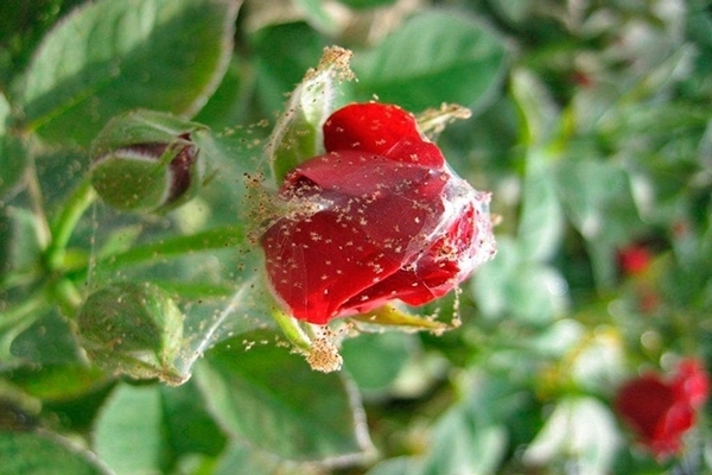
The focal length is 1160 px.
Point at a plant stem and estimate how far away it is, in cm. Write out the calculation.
Location: (175, 247)
Opposite edges: (96, 264), (243, 232)
Size in the image = √((243 − 96)² + (264 − 232)²) = 150 px
Real size ≈ 2.2 cm
Depth = focal length × real size ÷ size in the image = 1160 × 2.2 ÷ 150 = 17.0 cm
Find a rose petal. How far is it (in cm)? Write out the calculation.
Location: (350, 230)
Opposite edges: (277, 292), (426, 169)
Size in the image = √((426 − 277)² + (292 − 169)²) = 193 px
Real size ≈ 2.5 cm
Depth = focal length × real size ÷ size in the image = 1160 × 2.5 ÷ 193 = 15.0 cm
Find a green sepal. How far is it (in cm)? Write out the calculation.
Location: (307, 114)
Opposite edges: (273, 181), (341, 48)
Size in the image = √((341 − 273)² + (181 − 48)²) = 149 px
Real size ≈ 2.1 cm
Depth = focal length × real size ÷ size in the image = 1160 × 2.1 ÷ 149 = 16.3 cm
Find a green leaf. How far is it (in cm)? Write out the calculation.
Location: (280, 400)
Opposite edges: (203, 360), (368, 445)
Size in the image = √((368 − 203)² + (445 − 360)²) = 186 px
Real size ≈ 3.3 cm
Depth = focal length × real size ÷ size in the image = 1160 × 3.3 ÷ 186 = 20.6 cm
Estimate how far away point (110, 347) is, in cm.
15.4
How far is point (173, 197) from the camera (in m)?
0.167
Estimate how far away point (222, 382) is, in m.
0.205
